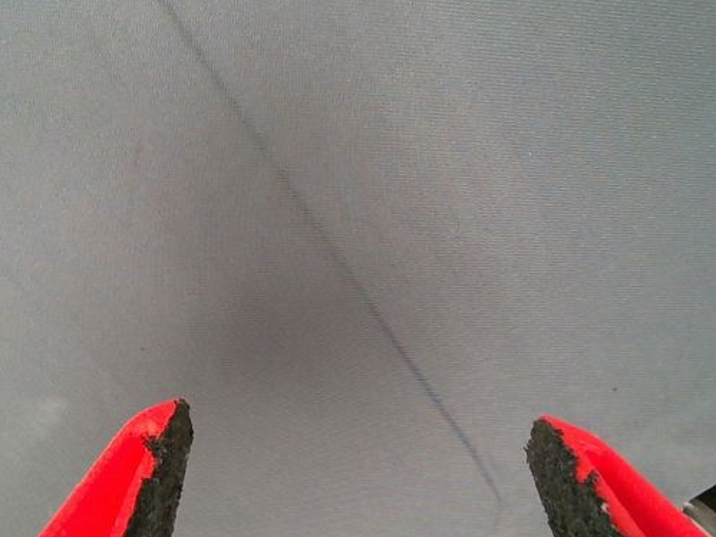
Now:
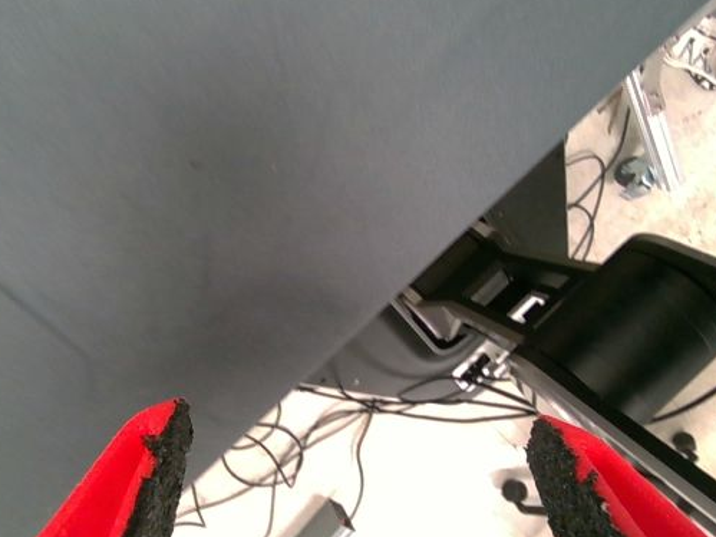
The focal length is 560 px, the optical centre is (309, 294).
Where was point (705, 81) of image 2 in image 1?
out of view
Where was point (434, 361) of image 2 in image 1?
hidden
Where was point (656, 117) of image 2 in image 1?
out of view
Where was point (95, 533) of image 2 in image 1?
on the gripper
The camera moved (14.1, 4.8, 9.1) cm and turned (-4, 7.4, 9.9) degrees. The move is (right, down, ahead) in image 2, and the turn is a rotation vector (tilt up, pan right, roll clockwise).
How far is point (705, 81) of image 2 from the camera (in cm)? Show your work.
Same point in image 1: out of view, so can't triangulate
Depth by eye ~ 131.1 cm
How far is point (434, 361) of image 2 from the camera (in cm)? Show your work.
Same point in image 1: hidden, so can't triangulate
Depth by eye ~ 94.7 cm
